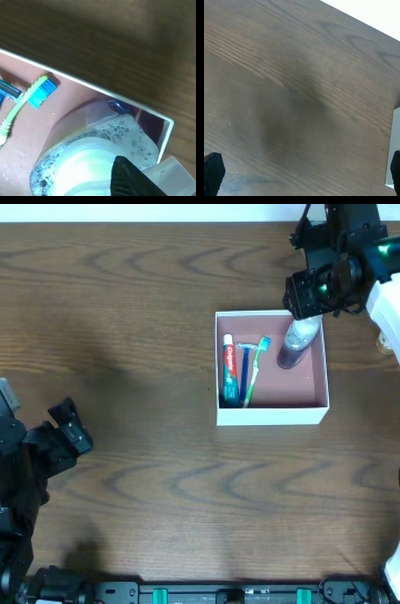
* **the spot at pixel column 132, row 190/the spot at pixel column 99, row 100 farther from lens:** the spot at pixel column 99, row 100
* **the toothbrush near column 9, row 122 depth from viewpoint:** 26 cm
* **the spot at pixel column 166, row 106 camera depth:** 27 cm
